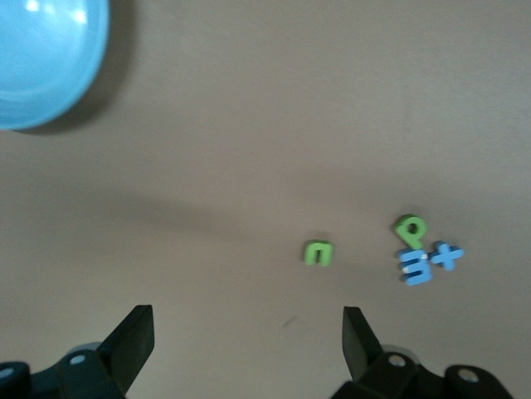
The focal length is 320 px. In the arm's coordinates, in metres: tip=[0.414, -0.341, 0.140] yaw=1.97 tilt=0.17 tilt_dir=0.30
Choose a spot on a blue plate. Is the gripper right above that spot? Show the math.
Blue plate: at (52, 39)
Spot straight below the gripper: (260, 227)
Offset right in the image ≈ -0.166 m
Offset up in the image ≈ 0.169 m
Image right, in the arm's axes = (cos(yaw), sin(yaw)) = (cos(1.97), sin(1.97)) = (-0.389, 0.921)
Image up, in the arm's axes = (-sin(yaw), cos(yaw)) = (-0.921, -0.389)
Move = offset right × image right + offset up × image up = -0.166 × (-0.389, 0.921) + 0.169 × (-0.921, -0.389) = (-0.091, -0.219) m
Goal = tip + move = (0.414, -0.341) + (-0.091, -0.219) = (0.323, -0.560) m
Length of the move = √((-0.091)² + (-0.219)²) = 0.237 m
Lined up (within 0.02 m)? 0.237 ≥ 0.02, so no
